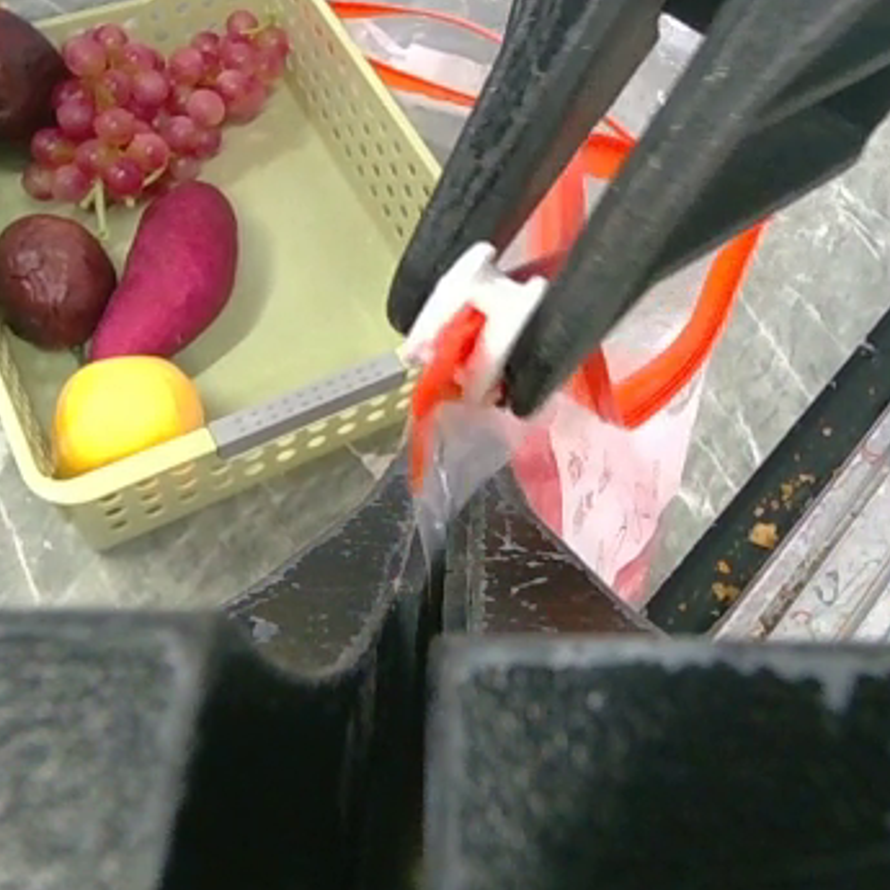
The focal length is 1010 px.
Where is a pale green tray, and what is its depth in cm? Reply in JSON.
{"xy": [354, 220], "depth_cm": 54.7}
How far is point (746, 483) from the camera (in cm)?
51.2
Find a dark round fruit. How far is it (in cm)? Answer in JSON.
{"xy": [50, 274], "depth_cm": 44.6}
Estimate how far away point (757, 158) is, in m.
0.137
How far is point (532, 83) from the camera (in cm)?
10.6
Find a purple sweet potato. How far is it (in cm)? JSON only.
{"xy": [176, 285], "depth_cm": 46.2}
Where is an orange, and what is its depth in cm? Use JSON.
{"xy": [125, 403], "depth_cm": 40.7}
